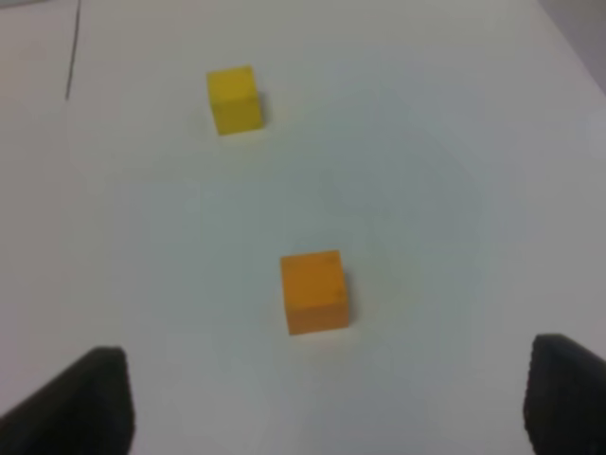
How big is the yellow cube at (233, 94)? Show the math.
Actual size ≈ 4.8 cm
Edges: (228, 68), (241, 131)
Size in the image = √((241 - 228)² + (131 - 68)²) = 64 px
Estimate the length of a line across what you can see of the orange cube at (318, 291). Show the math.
Actual size ≈ 3.6 cm
Edges: (283, 296), (347, 288)
Size in the image = √((347 - 283)² + (296 - 288)²) = 64 px
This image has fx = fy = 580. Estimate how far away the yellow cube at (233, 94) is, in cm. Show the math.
Depth = focal length · actual size / size in the image = 580 · 4.8 / 64 = 43.5 cm
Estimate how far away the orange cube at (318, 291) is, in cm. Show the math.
Depth = focal length · actual size / size in the image = 580 · 3.6 / 64 = 32.6 cm
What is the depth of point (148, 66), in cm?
49.5
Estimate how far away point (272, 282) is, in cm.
36.4
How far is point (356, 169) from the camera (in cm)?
41.7
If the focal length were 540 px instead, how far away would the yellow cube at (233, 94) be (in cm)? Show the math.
Depth = focal length · actual size / size in the image = 540 · 4.8 / 64 = 40.5 cm
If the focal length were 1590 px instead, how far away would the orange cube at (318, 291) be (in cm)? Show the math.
Depth = focal length · actual size / size in the image = 1590 · 3.6 / 64 = 89.4 cm
